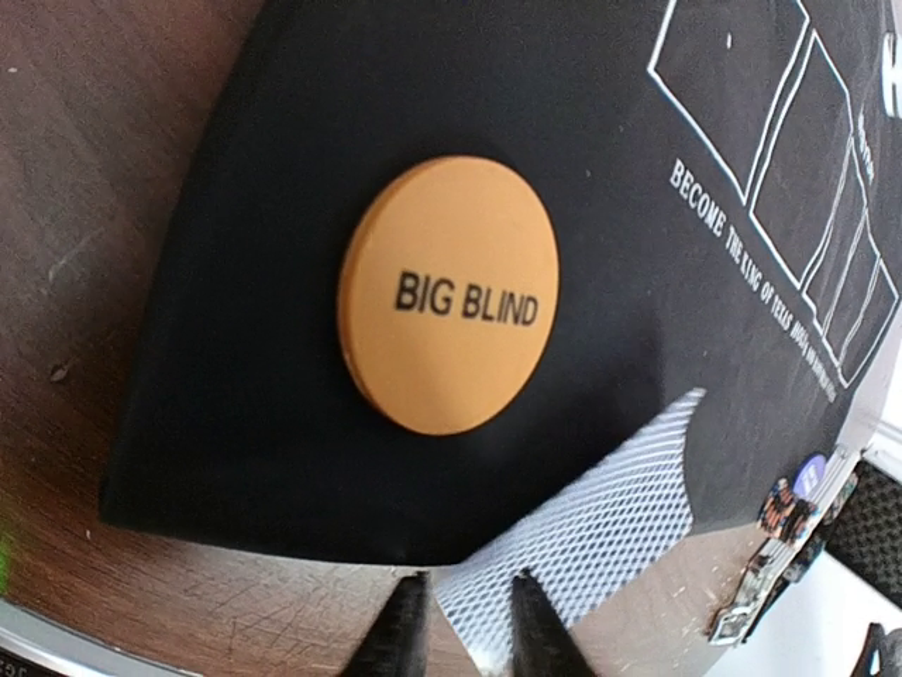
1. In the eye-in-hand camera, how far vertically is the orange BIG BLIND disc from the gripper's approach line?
0.066 m up.
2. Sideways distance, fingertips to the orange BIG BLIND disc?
0.004 m to the left.
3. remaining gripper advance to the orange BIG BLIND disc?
About 0.013 m.
